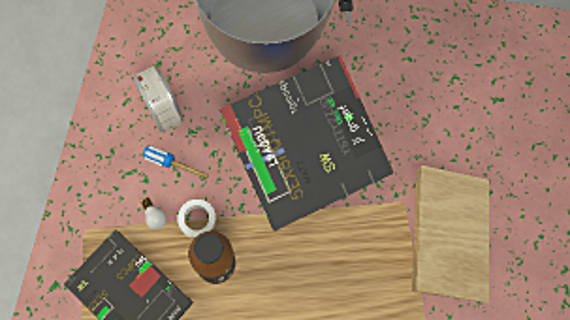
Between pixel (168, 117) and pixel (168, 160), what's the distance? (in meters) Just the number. 0.062
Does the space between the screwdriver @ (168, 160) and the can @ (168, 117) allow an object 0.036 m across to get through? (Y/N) N.
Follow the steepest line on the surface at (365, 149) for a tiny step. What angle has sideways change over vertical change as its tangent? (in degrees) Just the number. 71
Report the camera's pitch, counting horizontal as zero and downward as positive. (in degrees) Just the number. 74
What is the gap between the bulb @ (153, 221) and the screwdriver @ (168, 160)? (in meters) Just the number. 0.044
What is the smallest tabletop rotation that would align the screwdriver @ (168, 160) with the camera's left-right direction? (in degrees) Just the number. 22
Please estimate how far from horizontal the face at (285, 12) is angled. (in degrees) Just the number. 0
